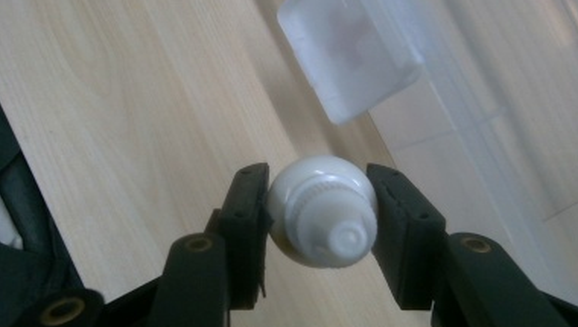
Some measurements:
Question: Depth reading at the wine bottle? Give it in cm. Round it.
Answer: wine bottle not found

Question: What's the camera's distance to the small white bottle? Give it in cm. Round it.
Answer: 7

